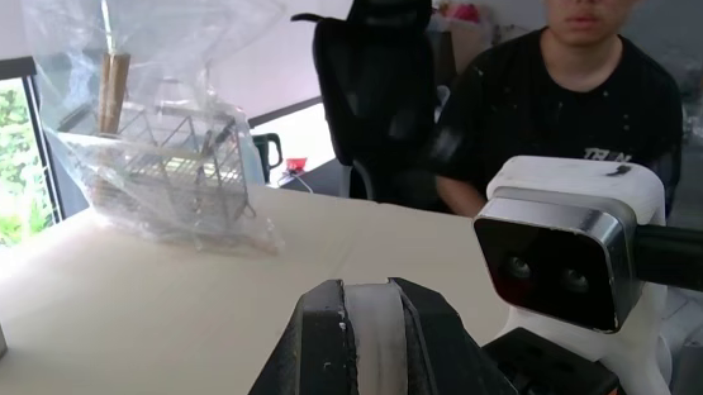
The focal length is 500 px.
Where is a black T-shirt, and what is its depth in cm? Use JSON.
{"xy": [508, 110], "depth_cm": 92.4}
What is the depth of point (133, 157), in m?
0.522
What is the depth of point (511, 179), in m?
0.151
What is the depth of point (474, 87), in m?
0.947
